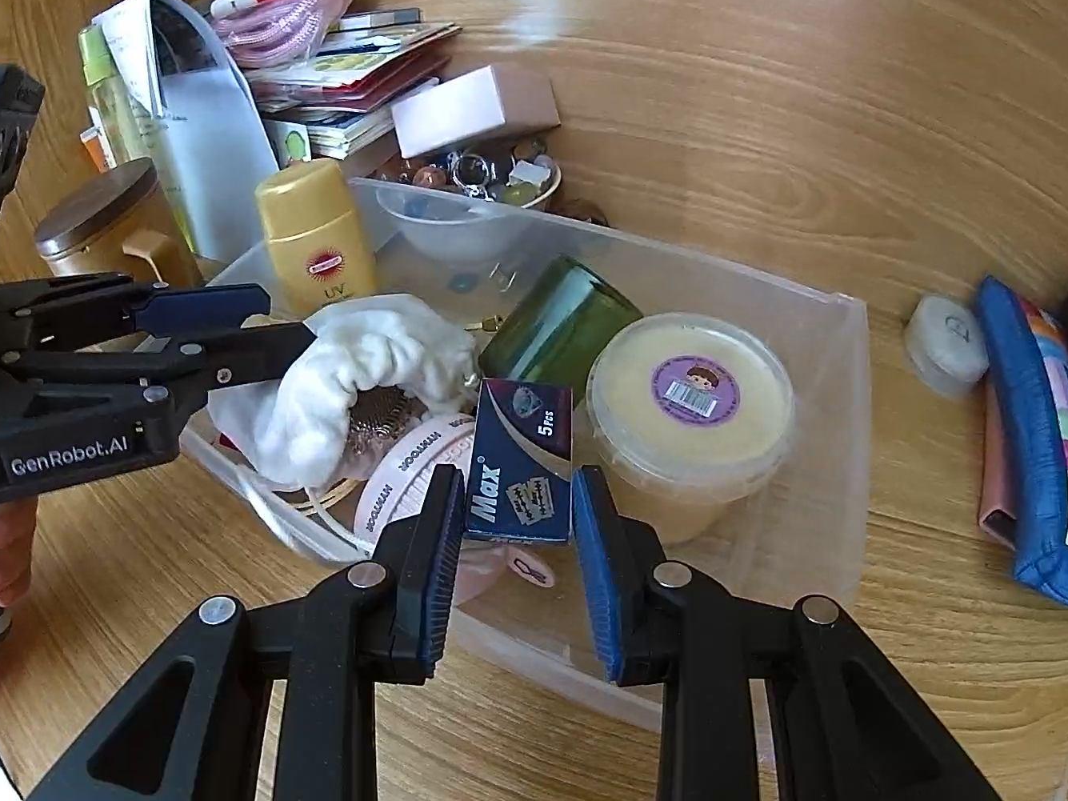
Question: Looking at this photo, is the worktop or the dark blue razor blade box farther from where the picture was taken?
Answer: the worktop

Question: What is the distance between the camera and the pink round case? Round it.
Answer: ~13 cm

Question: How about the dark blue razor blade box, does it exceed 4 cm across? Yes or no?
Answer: no

